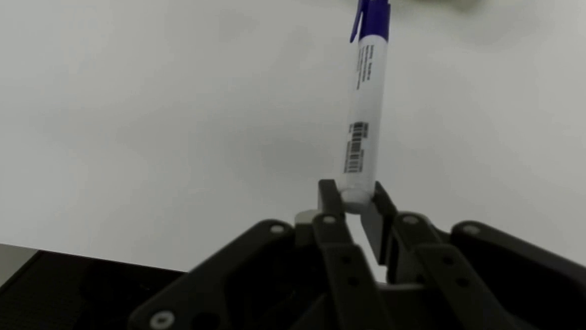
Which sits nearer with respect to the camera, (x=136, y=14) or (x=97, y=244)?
(x=136, y=14)

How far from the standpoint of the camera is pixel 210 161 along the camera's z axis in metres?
0.380

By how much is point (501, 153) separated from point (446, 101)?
81 millimetres

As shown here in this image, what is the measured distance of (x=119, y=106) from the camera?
35.8cm

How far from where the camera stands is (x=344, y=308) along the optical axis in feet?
0.258

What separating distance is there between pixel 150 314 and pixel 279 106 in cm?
28.5

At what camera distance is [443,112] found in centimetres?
35.2

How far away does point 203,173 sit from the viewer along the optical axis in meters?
0.386

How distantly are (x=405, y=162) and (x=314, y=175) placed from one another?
0.305 ft

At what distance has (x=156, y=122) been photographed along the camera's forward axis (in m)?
0.364

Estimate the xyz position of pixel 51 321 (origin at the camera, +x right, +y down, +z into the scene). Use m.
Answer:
(-0.421, 0.273, 0.629)

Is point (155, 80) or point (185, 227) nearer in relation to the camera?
point (155, 80)

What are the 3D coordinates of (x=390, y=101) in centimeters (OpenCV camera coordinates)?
(9.2, -6.0, 34.9)

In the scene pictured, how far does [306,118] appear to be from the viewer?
35.8 centimetres

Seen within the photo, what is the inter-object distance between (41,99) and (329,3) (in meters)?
0.293

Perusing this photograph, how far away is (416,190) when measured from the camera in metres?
0.387

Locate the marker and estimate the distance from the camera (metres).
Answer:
[368,95], 0.173 metres

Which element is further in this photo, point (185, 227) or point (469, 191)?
point (185, 227)
